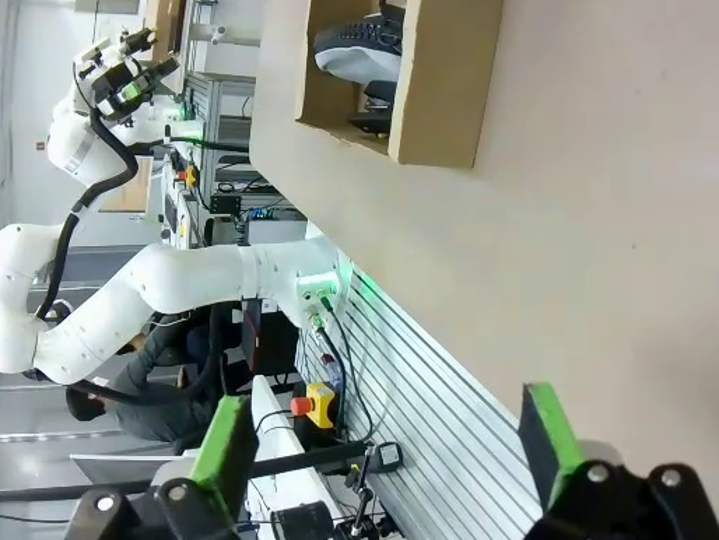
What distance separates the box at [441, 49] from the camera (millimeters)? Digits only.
379

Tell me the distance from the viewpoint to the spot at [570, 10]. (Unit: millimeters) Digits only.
325

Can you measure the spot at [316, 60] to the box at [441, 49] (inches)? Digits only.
8.0

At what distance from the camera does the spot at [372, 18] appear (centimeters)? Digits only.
41.3

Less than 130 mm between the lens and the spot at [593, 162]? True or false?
False

